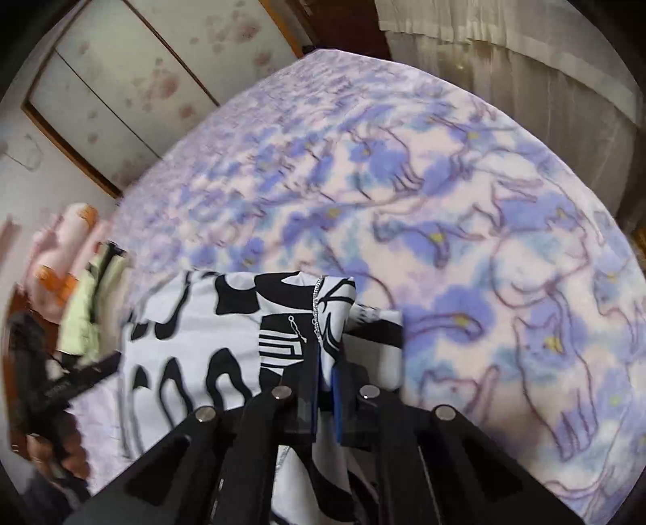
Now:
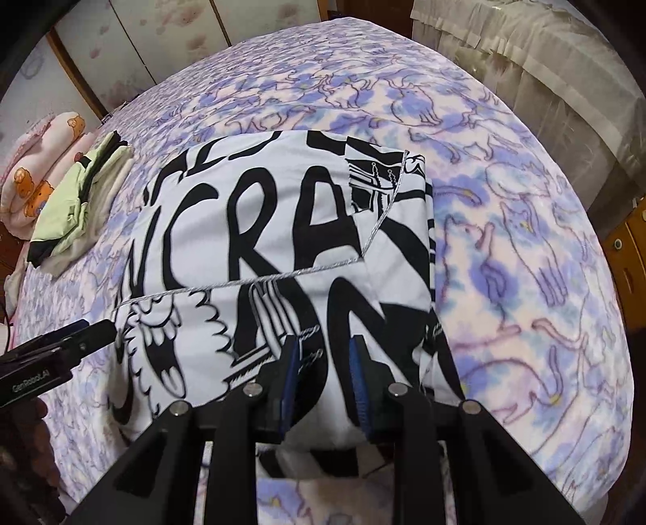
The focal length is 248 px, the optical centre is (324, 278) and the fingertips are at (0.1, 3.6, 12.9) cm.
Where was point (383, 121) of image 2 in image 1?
[342, 211]
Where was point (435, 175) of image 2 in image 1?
[412, 298]
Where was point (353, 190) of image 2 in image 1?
[262, 378]
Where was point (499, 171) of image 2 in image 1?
[513, 251]
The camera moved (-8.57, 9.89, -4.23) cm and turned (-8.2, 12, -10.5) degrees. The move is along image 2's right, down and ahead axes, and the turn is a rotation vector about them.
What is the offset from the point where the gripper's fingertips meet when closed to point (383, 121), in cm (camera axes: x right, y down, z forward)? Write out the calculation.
In image 1: (342, 211)
Lens distortion: too large to triangulate
Estimated depth ≈ 24.6 cm
Right of the camera ≈ 7.1 cm
Down from the camera ≈ -18.8 cm
From the fingertips = (right, down, depth) - fingertips = (7.1, -18.8, 24.6) - (0.1, 3.6, 12.9) = (7.0, -22.4, 11.7) cm
Between the fingers? no
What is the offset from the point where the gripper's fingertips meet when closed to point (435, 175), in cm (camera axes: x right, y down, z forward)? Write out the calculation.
In image 1: (412, 298)
Lens distortion: too large to triangulate
Estimated depth ≈ 20.7 cm
Right of the camera ≈ 10.8 cm
Down from the camera ≈ -10.0 cm
From the fingertips = (right, down, depth) - fingertips = (10.8, -10.0, 20.7) - (0.1, 3.6, 12.9) = (10.7, -13.6, 7.8) cm
Between the fingers? no
